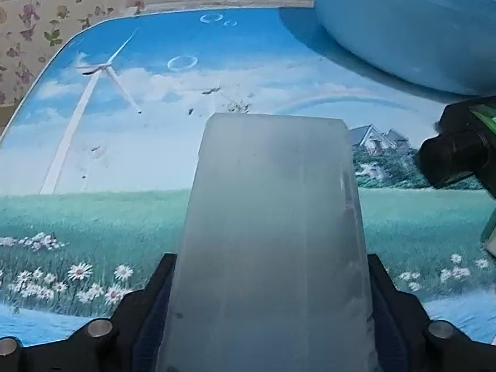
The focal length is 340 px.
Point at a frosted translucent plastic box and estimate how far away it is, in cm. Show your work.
Location: (271, 262)
Edges: (178, 260), (368, 269)
Apparent span = √((368 − 178)² + (269 − 260)²) = 190 px
Actual span ≈ 5.7 cm
Distance = focal length × actual span / apparent span = 340 × 5.7 / 190 = 10.2 cm
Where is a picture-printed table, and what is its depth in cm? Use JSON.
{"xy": [99, 190], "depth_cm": 15.1}
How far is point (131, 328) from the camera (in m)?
0.073
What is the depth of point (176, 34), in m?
0.258
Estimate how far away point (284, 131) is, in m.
0.131
